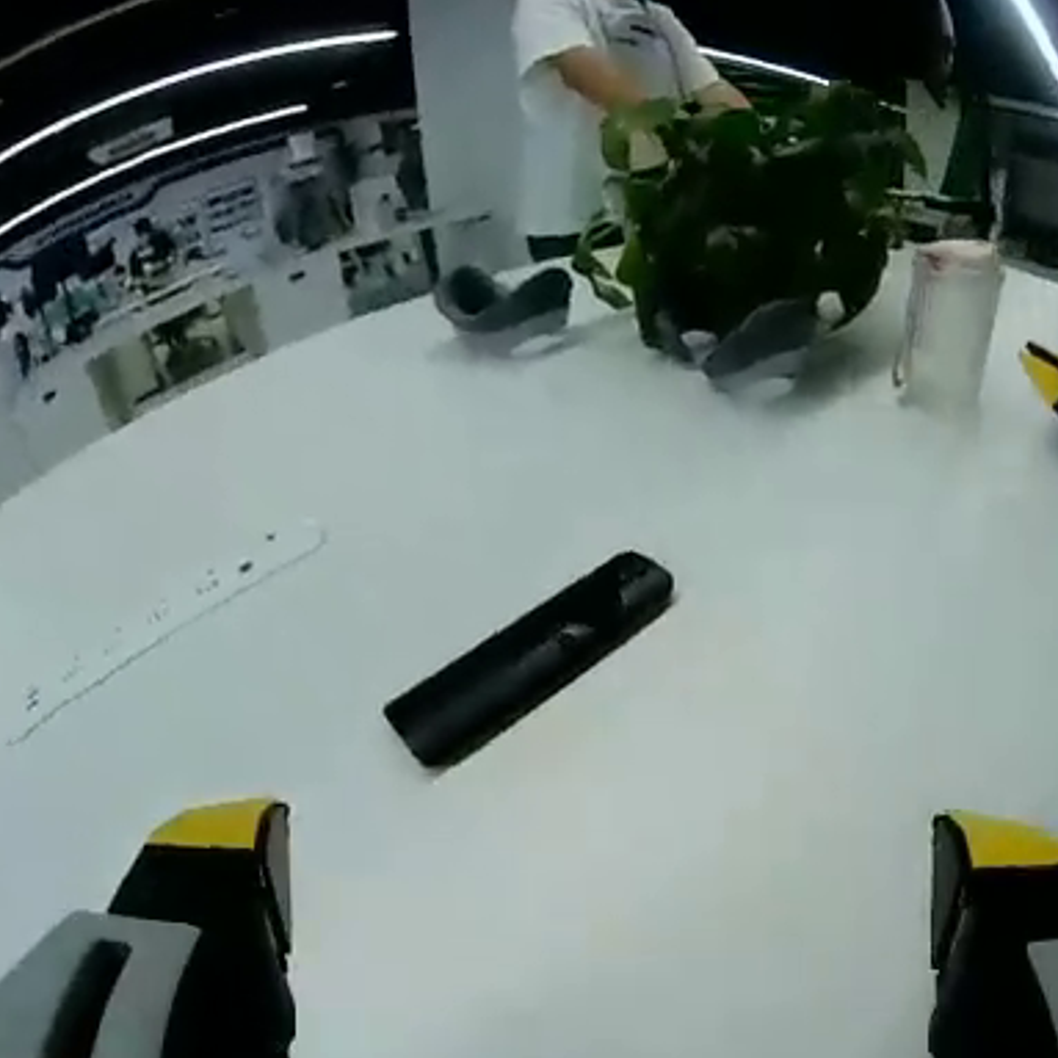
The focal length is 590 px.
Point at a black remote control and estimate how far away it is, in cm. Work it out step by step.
Position in the image: (531, 656)
Opposite edges: (512, 623), (558, 692)
Size in the image = √((558 − 512)² + (692 − 623)²) = 83 px
Real size ≈ 3.9 cm
Distance = focal length × real size / size in the image = 590 × 3.9 / 83 = 27.7 cm
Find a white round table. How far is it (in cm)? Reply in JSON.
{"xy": [808, 727], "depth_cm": 22.5}
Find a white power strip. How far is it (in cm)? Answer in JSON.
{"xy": [158, 625], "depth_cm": 29.4}
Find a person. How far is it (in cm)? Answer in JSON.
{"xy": [592, 51], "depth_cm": 85.6}
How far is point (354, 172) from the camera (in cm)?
442.6
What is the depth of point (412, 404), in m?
0.532
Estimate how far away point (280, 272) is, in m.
1.920
